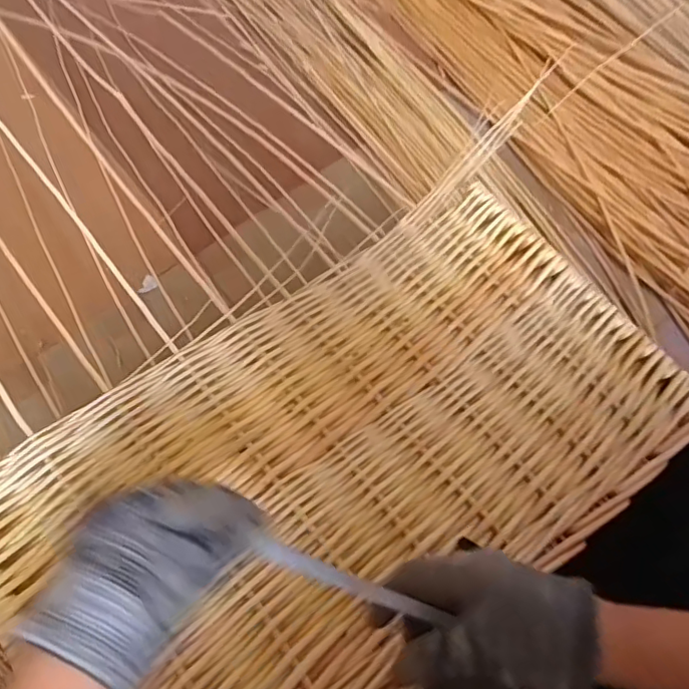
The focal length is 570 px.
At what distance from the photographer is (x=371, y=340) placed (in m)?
0.533

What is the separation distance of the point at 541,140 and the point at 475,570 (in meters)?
0.832

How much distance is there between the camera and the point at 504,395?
50.7cm

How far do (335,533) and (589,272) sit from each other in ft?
2.267

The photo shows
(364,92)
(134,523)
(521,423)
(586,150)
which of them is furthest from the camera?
(364,92)

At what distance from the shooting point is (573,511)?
0.463 meters

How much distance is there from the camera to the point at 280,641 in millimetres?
405

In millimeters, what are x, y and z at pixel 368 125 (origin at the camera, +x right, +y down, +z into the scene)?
(41, -393, 1035)

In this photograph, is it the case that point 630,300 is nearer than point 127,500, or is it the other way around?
point 127,500

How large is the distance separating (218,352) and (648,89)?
0.815m

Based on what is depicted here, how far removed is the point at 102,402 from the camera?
0.477 meters

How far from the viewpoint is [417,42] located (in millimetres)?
1096

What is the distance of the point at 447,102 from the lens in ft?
3.418

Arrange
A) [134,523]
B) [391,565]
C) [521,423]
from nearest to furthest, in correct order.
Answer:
1. [134,523]
2. [391,565]
3. [521,423]

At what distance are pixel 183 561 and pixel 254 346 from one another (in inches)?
10.47

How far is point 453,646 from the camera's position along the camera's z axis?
1.003 ft

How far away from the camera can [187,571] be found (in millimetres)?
273

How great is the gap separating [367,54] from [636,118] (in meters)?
0.494

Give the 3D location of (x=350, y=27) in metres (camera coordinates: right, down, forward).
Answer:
(0.009, -0.617, 1.120)

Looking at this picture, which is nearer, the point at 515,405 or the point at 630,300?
the point at 515,405

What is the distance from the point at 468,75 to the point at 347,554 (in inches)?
36.13

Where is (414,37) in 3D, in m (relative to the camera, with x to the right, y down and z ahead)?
(0.131, -0.585, 1.101)

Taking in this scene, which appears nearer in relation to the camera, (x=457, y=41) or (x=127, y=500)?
(x=127, y=500)
